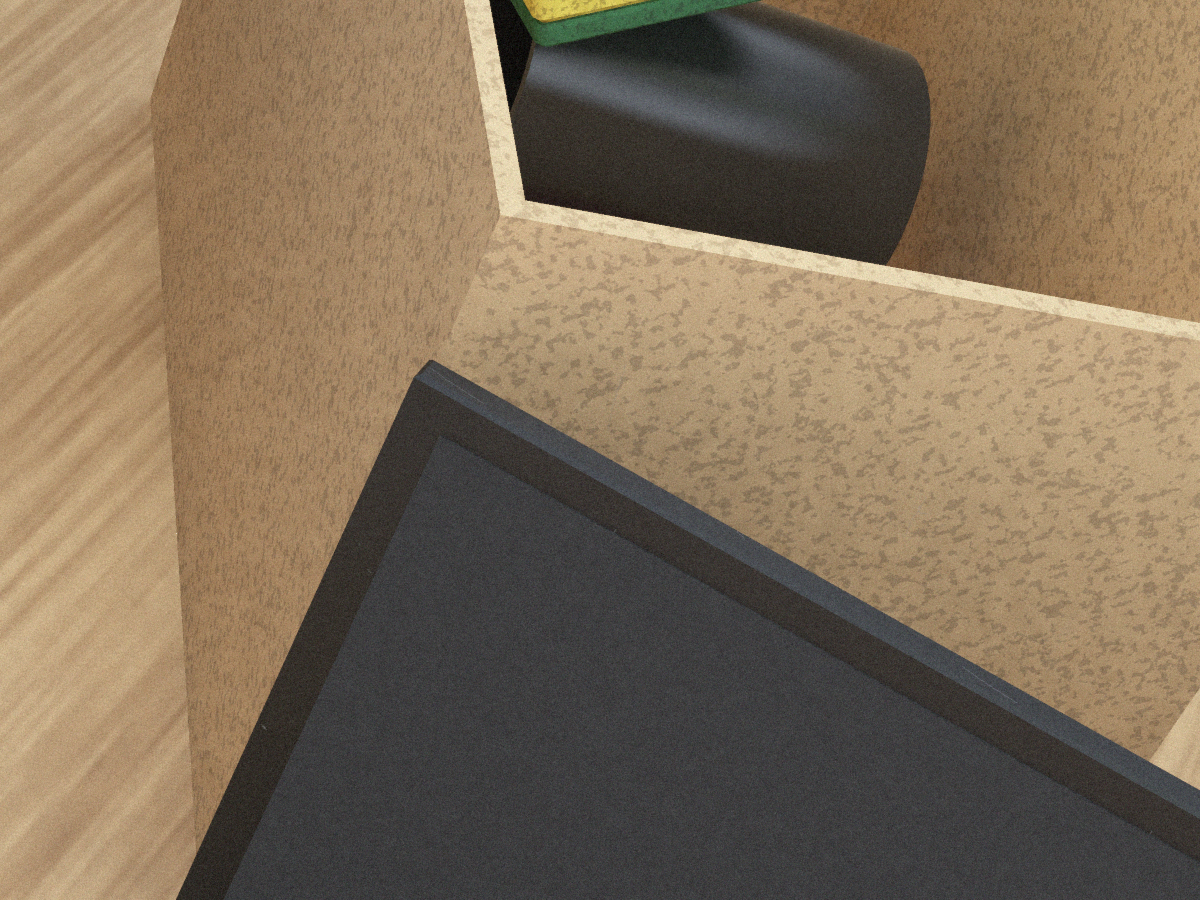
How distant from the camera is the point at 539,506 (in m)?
0.607

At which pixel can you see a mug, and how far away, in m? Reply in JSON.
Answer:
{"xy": [724, 127], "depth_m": 0.821}

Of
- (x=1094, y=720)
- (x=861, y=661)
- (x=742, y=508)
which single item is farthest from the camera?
(x=1094, y=720)

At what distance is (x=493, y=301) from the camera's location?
2.076ft

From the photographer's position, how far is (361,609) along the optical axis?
0.629 m

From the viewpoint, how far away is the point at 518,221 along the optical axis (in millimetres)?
619

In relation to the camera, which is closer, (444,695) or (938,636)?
(444,695)

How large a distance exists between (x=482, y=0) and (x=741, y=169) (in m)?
0.172

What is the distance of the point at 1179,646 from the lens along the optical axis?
0.734 meters

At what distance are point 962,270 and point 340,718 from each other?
0.301m

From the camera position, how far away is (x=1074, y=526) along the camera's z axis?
27.60 inches

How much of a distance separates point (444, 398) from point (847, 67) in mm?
270

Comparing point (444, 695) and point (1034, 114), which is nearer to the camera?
point (444, 695)

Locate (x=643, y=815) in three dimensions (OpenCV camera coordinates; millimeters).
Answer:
(8, 70, 629)

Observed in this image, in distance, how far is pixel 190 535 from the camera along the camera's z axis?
2.718 ft

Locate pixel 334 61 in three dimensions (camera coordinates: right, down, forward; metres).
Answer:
(-0.061, -0.089, 0.759)

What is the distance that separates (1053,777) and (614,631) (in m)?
0.085

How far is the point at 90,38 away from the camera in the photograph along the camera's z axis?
97.7 cm
